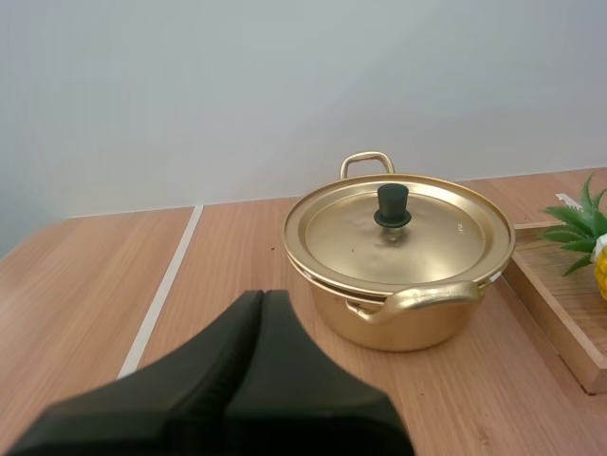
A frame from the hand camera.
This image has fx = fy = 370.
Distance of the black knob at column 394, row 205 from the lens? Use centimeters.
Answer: 26.9 cm.
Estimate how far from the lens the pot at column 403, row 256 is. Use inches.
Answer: 9.9 in.
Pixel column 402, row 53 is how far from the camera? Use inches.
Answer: 16.1 in.
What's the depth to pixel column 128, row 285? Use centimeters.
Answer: 37.1 cm.
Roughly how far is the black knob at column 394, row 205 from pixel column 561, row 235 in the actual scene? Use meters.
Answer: 0.156 m.
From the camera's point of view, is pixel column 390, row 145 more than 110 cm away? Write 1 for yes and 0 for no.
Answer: 0
